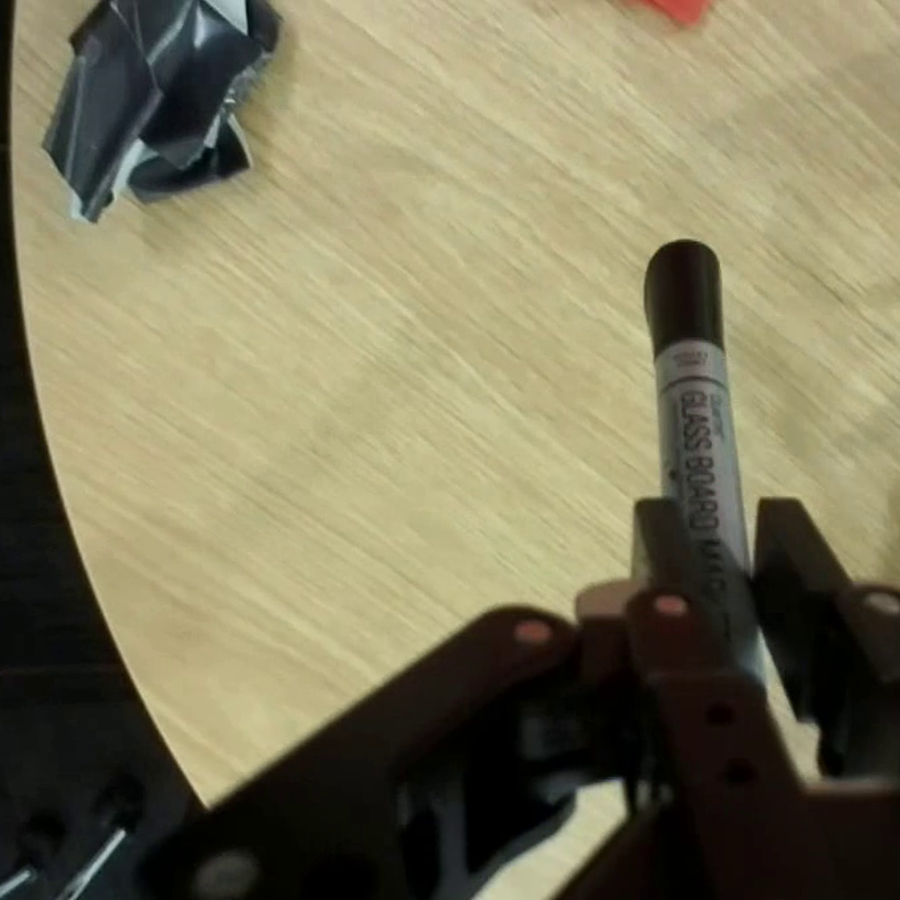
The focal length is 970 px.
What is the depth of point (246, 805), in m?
0.091
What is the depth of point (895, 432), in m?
0.345
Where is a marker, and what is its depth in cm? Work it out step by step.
Pixel: (682, 277)
Edge pixels: (661, 464), (736, 456)
Span in pixels = sqrt((736 - 661)^2 + (464 - 456)^2) = 75 px
Physical span: about 1.4 cm
Distance from the camera = focal length * physical span / span in pixels = 970 * 1.4 / 75 = 18.1 cm
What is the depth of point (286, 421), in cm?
36.2
